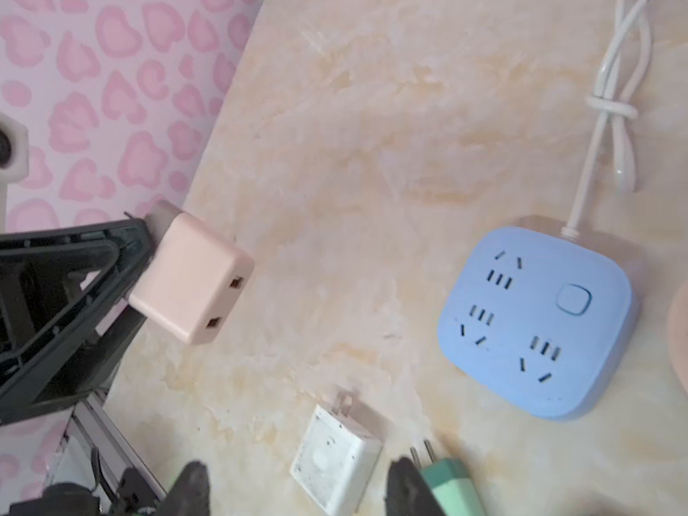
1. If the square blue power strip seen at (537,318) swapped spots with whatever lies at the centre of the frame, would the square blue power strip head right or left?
left
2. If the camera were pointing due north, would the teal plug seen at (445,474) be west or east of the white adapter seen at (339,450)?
east
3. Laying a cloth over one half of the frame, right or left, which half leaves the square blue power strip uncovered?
left
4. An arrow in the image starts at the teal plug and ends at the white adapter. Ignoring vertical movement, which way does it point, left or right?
left
